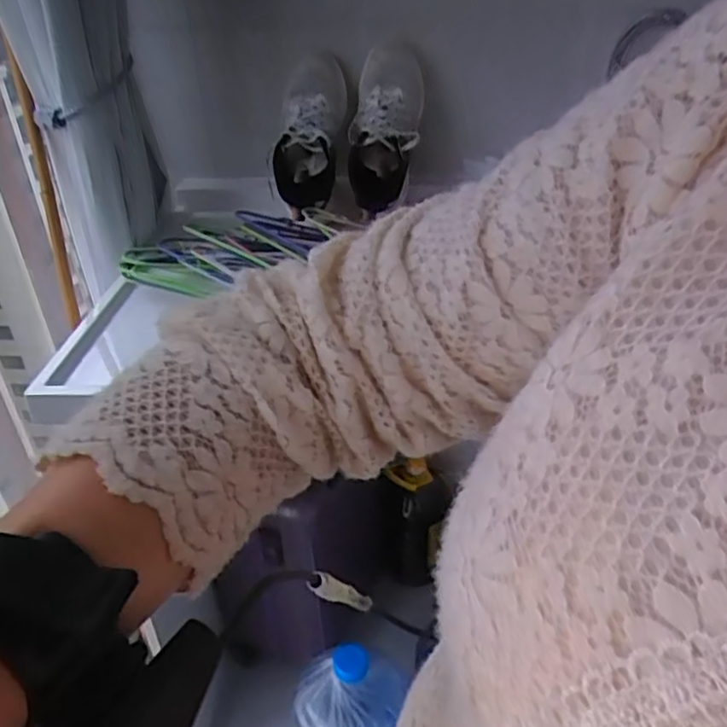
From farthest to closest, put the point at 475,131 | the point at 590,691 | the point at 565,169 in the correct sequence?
the point at 475,131, the point at 565,169, the point at 590,691

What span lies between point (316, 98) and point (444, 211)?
994mm

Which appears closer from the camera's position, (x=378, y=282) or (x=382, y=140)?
(x=378, y=282)

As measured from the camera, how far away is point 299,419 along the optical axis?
27.1 centimetres

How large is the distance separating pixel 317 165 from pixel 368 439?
94.0 cm

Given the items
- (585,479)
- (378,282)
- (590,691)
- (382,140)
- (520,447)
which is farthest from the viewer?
(382,140)

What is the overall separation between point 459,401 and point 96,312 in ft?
2.813

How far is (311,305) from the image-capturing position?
27.1 centimetres

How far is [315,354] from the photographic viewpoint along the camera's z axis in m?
0.275

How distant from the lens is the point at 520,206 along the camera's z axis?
0.240m

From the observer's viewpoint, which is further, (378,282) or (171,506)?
(378,282)

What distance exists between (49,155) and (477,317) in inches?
34.69

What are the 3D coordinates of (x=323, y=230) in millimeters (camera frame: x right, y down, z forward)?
(-62, -207, 1036)

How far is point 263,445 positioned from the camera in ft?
0.873

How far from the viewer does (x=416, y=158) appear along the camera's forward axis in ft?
3.922

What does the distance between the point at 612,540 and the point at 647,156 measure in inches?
4.72

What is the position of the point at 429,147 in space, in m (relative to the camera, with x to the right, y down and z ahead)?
(0.122, -0.398, 1.220)

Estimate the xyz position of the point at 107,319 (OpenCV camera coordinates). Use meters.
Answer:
(-0.389, -0.067, 1.007)

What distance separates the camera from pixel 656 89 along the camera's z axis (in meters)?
0.208

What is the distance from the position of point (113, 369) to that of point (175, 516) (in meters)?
0.923

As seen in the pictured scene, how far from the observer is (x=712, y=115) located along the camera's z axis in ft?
0.628

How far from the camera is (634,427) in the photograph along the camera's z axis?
0.570ft

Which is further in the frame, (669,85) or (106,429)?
(106,429)
